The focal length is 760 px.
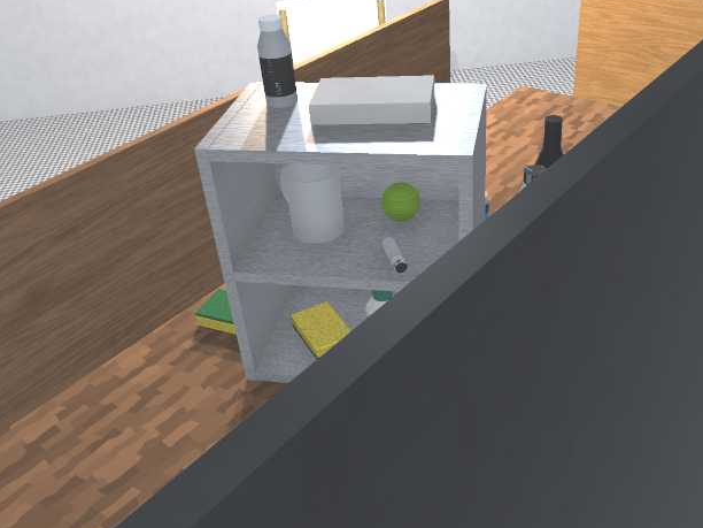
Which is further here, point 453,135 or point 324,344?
point 324,344

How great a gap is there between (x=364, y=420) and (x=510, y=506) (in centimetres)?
22.0

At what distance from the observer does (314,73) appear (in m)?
1.736

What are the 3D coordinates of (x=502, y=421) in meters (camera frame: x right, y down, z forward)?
(0.084, 0.087, 0.421)

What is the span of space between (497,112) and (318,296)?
84.3 centimetres

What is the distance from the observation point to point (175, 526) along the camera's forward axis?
24.1 centimetres

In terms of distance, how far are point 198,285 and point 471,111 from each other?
2.892 ft

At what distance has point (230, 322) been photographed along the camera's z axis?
49.10 inches

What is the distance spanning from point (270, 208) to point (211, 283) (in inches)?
22.03

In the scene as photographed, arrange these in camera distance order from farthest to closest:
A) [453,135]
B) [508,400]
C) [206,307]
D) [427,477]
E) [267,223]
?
[206,307] → [267,223] → [453,135] → [508,400] → [427,477]

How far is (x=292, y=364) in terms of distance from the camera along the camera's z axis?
1163mm

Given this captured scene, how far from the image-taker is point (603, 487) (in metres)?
0.663

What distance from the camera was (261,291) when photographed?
1.163m

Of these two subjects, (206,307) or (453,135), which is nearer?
(453,135)

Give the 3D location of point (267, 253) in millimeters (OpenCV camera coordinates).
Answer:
(-119, -15, 1082)

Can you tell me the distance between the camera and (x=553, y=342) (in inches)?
17.51

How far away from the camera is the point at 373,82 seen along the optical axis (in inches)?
39.67
